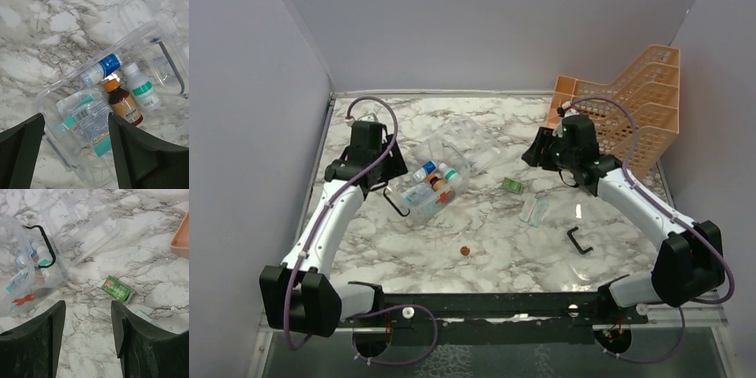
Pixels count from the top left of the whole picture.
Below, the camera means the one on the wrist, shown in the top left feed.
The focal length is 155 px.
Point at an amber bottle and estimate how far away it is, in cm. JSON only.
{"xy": [123, 105], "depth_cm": 29.0}
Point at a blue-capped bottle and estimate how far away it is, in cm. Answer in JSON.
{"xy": [101, 70], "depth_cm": 28.9}
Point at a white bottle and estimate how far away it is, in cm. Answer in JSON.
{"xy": [141, 87], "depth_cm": 29.2}
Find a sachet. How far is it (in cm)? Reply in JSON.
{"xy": [87, 119], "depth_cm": 28.8}
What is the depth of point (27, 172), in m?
0.10
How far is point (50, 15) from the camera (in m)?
0.30
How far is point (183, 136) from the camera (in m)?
0.36
